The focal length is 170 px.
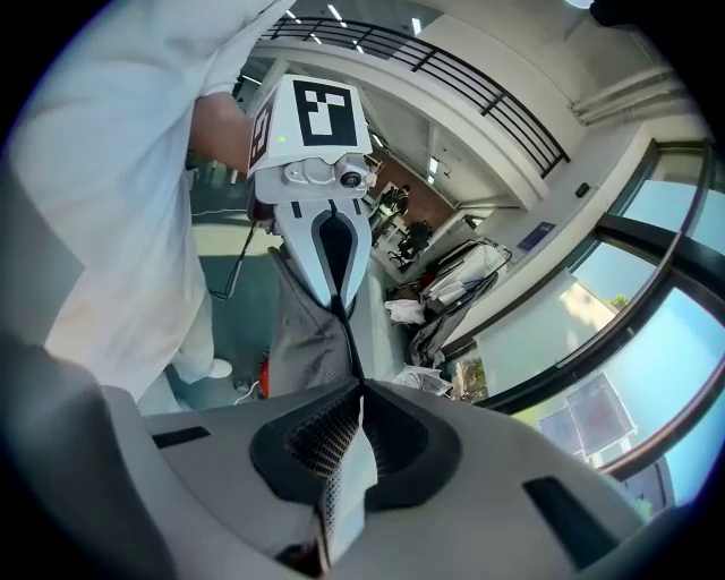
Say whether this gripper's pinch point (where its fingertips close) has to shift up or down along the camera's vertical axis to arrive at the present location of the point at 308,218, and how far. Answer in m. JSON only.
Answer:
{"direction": "up", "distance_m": 0.118}

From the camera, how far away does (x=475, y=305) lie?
164.2cm

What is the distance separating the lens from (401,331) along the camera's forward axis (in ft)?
6.96

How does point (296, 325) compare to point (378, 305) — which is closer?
point (296, 325)

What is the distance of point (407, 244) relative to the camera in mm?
4072

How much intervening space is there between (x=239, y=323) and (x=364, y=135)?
135.8 cm

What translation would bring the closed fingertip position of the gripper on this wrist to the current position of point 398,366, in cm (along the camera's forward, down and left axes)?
(159.4, 71.8, -37.6)

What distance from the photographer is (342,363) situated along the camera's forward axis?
0.12 meters

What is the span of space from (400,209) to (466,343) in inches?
109.98

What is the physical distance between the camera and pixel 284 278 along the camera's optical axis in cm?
14.4

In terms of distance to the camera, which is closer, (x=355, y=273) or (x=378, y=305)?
(x=355, y=273)

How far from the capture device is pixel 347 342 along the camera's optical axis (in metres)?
0.13

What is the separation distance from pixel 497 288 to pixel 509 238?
952 millimetres

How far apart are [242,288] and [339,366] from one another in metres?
1.51

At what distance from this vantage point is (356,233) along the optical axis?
0.17m

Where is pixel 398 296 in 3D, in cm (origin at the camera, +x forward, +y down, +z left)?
(217.6, 4.2, -45.3)

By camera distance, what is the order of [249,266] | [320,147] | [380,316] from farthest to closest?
[380,316] > [249,266] > [320,147]

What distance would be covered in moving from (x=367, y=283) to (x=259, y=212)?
226.5cm

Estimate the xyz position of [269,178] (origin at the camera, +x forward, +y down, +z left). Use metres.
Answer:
(0.110, -0.090, 0.073)

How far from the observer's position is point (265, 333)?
3.779 feet

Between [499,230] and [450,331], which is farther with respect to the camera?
[499,230]

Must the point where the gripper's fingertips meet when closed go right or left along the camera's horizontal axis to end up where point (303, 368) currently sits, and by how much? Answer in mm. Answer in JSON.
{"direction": "left", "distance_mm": 45}

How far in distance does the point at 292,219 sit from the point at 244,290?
1.46 m

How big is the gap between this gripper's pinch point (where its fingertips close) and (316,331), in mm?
51

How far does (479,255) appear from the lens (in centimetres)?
147.2

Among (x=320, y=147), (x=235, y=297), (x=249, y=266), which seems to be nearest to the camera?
(x=320, y=147)

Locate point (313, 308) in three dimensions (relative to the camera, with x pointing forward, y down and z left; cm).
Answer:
(14.6, 1.4, 4.3)
